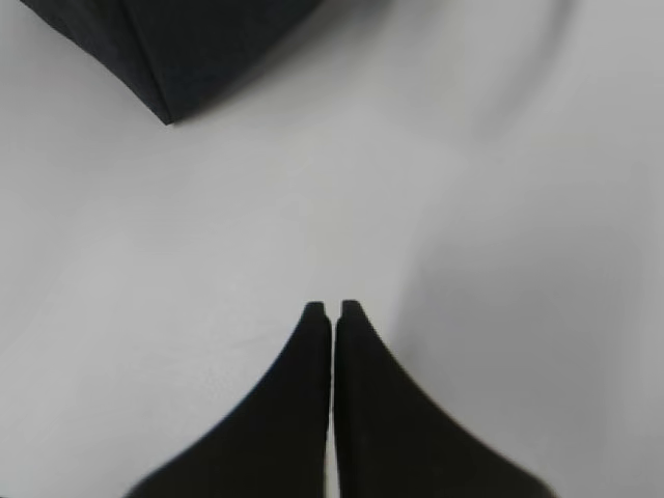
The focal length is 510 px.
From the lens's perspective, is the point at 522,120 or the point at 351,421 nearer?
the point at 351,421

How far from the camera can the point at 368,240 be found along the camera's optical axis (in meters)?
0.220

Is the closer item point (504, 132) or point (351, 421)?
point (351, 421)

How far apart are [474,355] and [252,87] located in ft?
0.507

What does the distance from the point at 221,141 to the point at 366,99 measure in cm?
6.9

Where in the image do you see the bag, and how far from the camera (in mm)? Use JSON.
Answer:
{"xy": [157, 53], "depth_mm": 192}

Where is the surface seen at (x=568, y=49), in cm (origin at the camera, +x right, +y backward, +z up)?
(10.6, -23.4, 8.2)

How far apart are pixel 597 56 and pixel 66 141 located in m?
0.245

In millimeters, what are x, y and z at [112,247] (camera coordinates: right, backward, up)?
(-98, -226, -8)

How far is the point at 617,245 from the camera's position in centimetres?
21.4

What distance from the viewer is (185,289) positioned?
0.722 feet

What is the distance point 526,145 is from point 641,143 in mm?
49

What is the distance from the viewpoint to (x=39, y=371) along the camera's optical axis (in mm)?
216

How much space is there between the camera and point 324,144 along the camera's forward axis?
0.756 ft

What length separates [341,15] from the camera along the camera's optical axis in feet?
0.801

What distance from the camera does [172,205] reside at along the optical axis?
0.749ft

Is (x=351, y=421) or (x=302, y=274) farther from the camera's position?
(x=302, y=274)

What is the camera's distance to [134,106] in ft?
0.787
